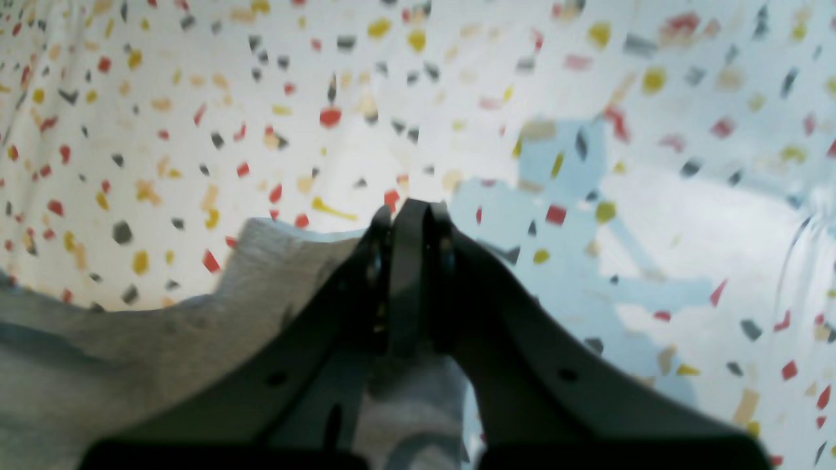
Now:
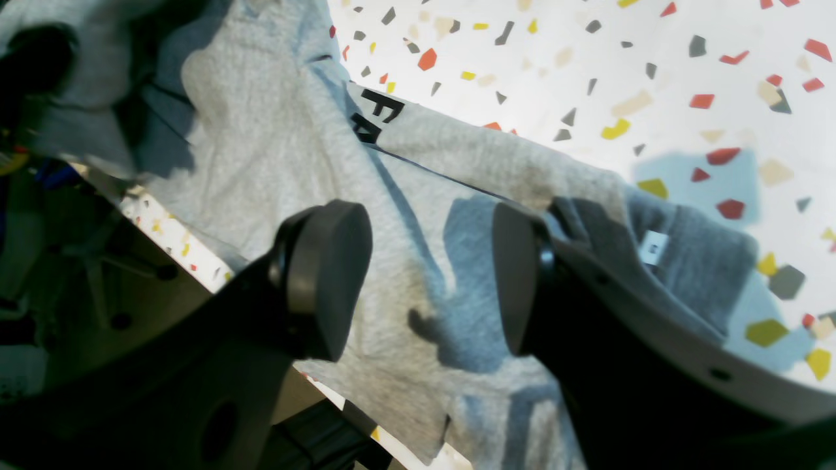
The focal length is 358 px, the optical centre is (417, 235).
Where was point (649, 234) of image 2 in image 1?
out of view
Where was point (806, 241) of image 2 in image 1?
out of view
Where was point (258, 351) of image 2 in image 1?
on the gripper
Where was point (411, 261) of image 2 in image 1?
out of view
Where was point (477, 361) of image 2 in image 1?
out of view
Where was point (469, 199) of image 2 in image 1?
out of view
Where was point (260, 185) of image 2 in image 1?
out of view
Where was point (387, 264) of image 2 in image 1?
out of view
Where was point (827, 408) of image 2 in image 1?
on the gripper
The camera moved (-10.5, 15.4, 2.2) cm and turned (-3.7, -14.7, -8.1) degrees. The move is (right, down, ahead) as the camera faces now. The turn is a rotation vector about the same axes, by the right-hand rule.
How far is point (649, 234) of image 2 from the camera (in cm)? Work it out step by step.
Same point in image 1: out of view, so can't triangulate
Estimated depth: about 14.8 cm
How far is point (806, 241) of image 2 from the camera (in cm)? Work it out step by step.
Same point in image 1: out of view, so can't triangulate
Estimated depth: about 15.3 cm
